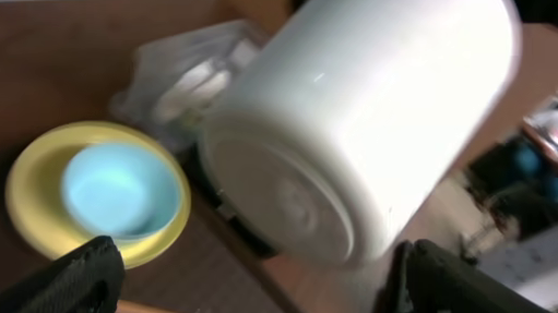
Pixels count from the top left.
Prompt: In gripper-forward terms, how far away is the light blue bowl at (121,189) from the tips? Answer in metres.
Response: 0.271 m

Prompt: Which way to the yellow plate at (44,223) from the tool tip, left or right?
Response: Left

Prompt: Is the light blue bowl rightward of where the gripper currently is?
Response: No

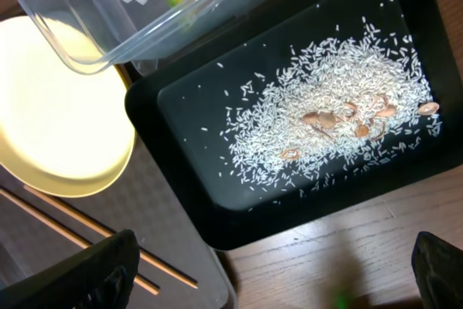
Prompt: In gripper-forward terms, how far away is the black tray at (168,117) from the tips? Answer in metres.
Response: 0.208 m

Prompt: Which way to the yellow plate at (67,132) from the tool tip, left or right?
Response: Left

Prompt: Is the black tray rightward of where the gripper currently is?
Response: No

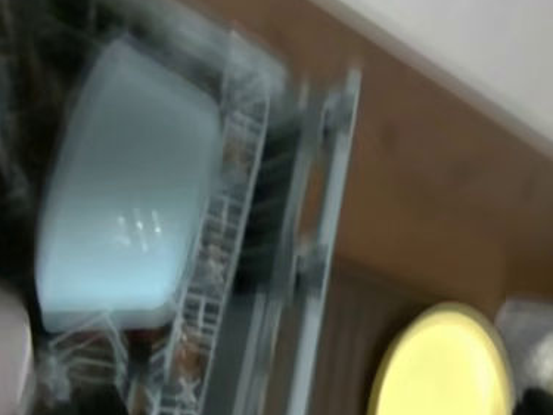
Prompt: In gripper-forward terms, how far away is the yellow plate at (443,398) from the tips? Answer in metres.
Response: 0.260 m

Prompt: Which way to the yellow plate from the tool tip, left or right?
Response: Right

